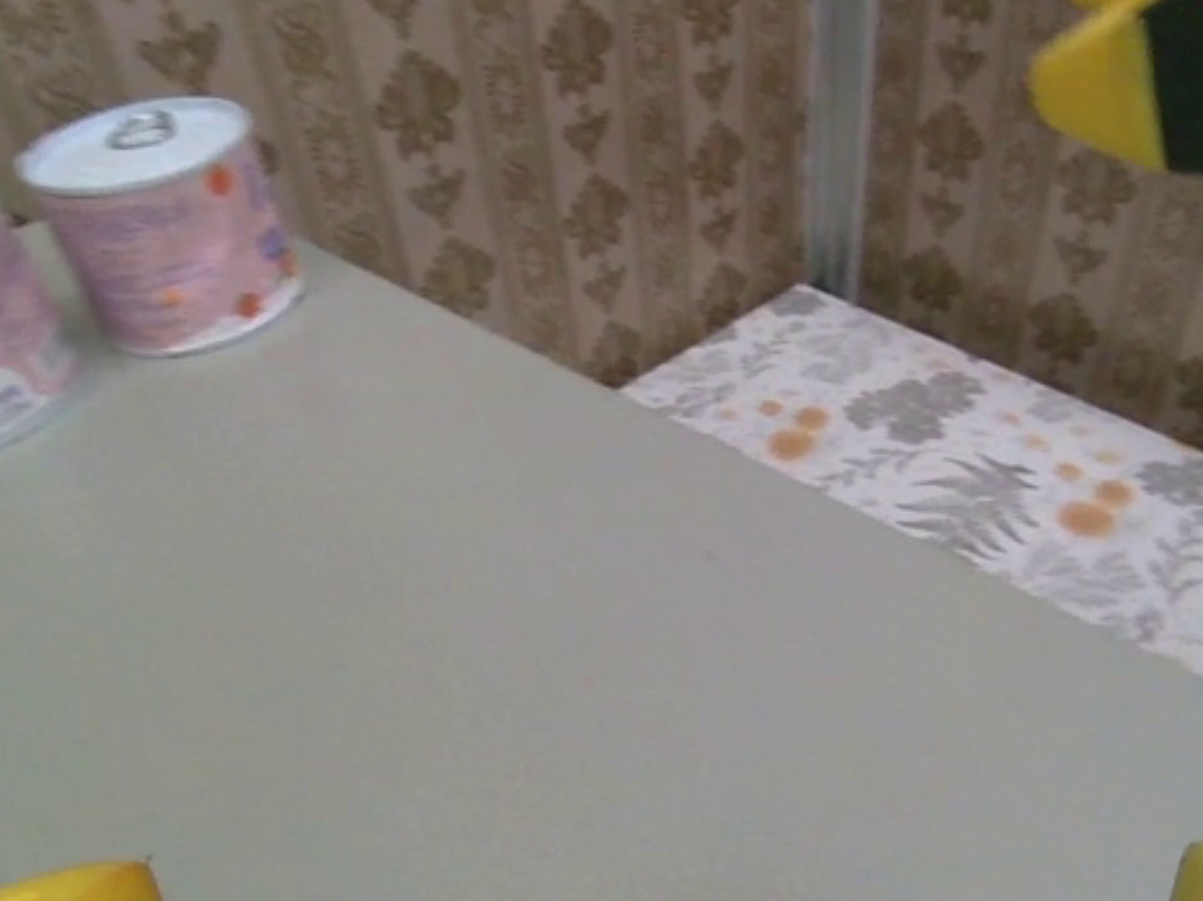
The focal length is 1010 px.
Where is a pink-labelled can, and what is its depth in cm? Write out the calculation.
Location: (153, 189)
Opposite edges: (71, 257), (270, 192)
Size in pixels = sqrt((270 - 71)^2 + (257 - 192)^2) = 209 px
Physical size: about 6.8 cm
Depth = focal length * physical size / size in pixels = 1010 * 6.8 / 209 = 32.9 cm
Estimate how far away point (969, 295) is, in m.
0.973
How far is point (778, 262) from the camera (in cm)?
103.2
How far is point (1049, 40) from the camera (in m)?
0.787
